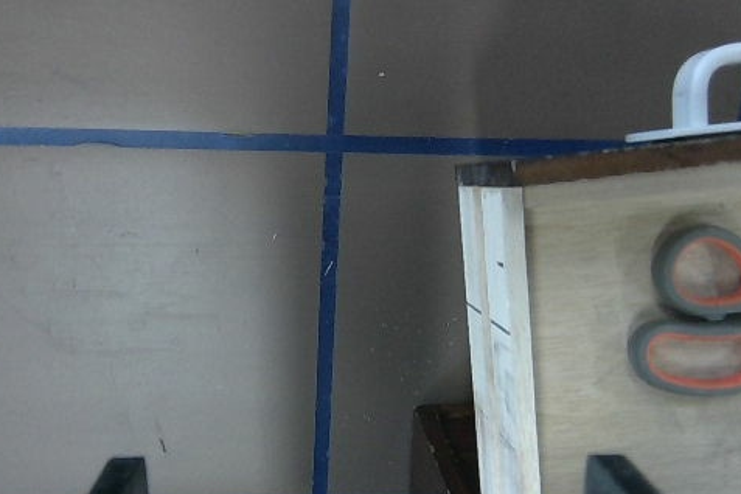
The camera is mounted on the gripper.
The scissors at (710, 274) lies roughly 9.7 inches from the fingertips.
